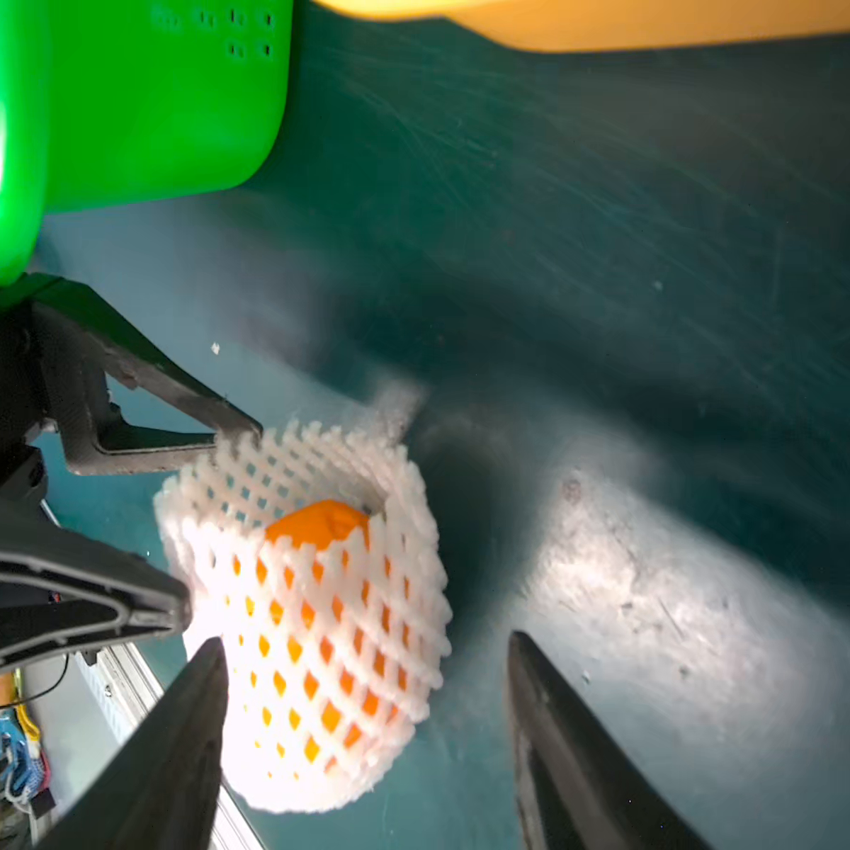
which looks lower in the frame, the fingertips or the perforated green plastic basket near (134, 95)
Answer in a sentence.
In the frame, the fingertips appear lower than the perforated green plastic basket near (134, 95).

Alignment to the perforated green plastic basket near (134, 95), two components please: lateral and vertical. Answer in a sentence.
I'd say 61 mm to the left and 99 mm up.

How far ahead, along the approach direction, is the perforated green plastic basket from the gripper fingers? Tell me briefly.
87 mm more.

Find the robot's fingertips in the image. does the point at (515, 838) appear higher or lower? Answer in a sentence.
The point at (515, 838) is lower in the image.

